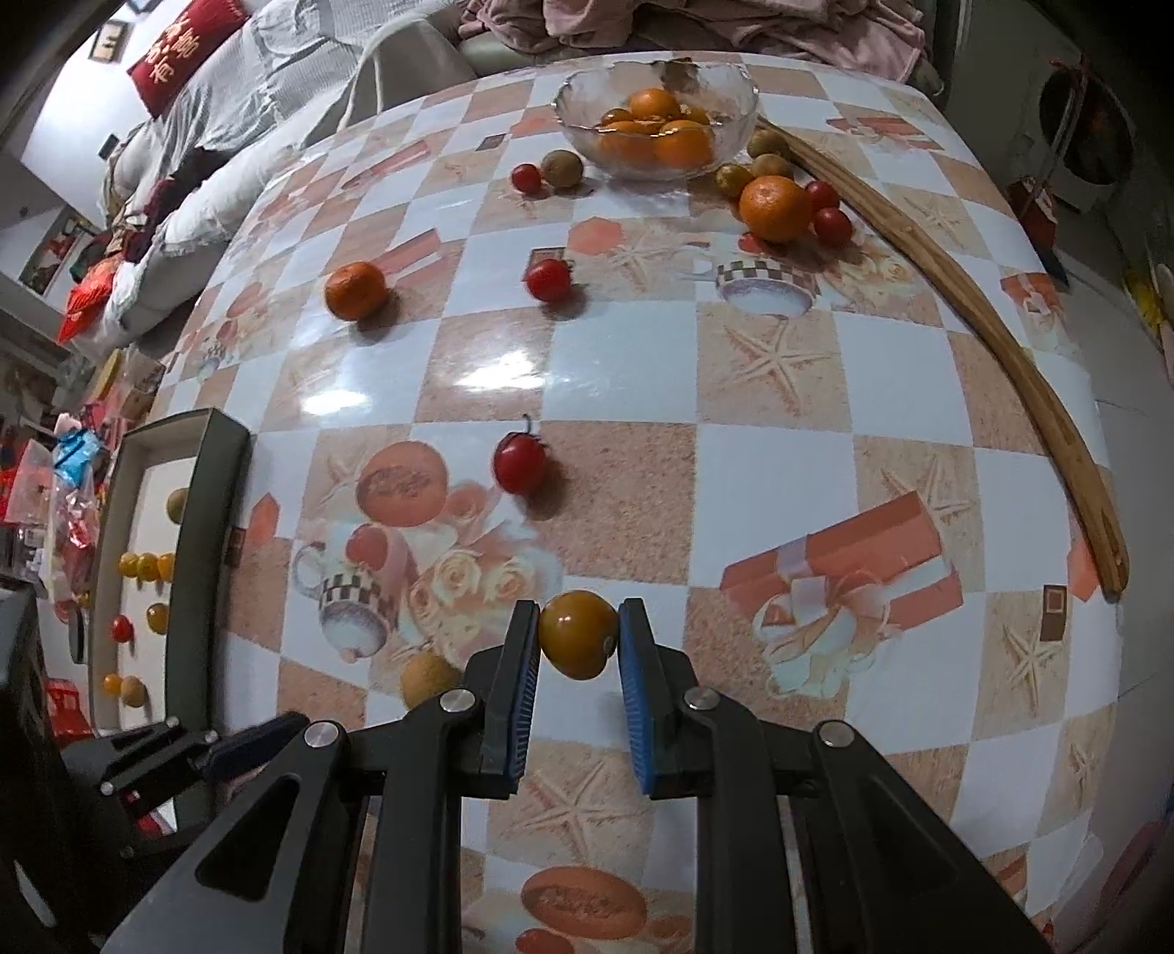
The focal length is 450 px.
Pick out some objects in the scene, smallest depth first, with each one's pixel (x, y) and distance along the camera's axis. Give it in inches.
- orange tangerine: [773, 208]; 6.5 in
- red cherry tomato: [519, 460]; 6.6 in
- red cherry tomato: [831, 226]; 6.7 in
- red cherry tomato: [822, 194]; 6.7 in
- orange tangerine: [684, 144]; 6.8 in
- orange tangerine: [629, 142]; 6.9 in
- red cherry tomato: [548, 280]; 7.7 in
- red cherry tomato: [526, 178]; 8.9 in

